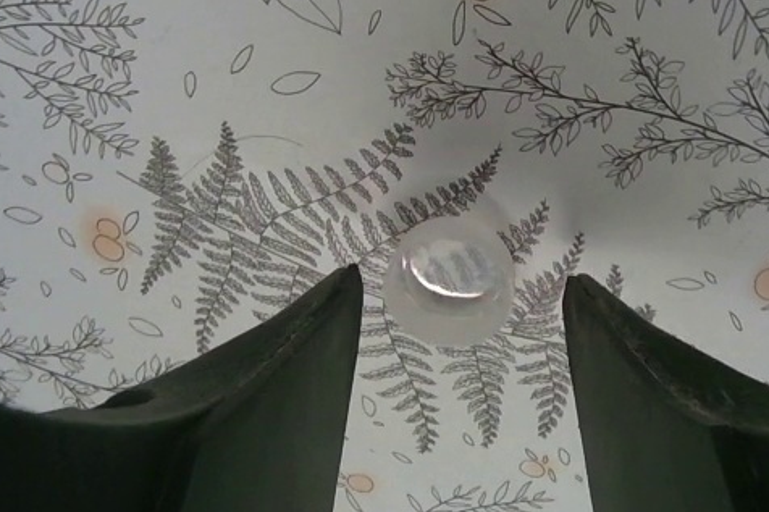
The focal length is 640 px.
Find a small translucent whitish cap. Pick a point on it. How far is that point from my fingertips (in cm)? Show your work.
Where the fingertips would meet: pixel (460, 282), depth: about 14.9 cm
Small translucent whitish cap: pixel (449, 288), depth: about 17.1 cm
Forward = object depth - fingertip depth = 17.1 - 14.9 = 2.2 cm
Right of the fingertips: about -0.3 cm
Down from the fingertips: about 0.4 cm
Total distance = sqrt(forward^2 + right^2 + down^2) = sqrt(2.2^2 + (-0.3)^2 + 0.4^2) = 2.3 cm
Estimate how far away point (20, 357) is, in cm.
19.7
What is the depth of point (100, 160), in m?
0.165
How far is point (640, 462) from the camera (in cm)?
8.2
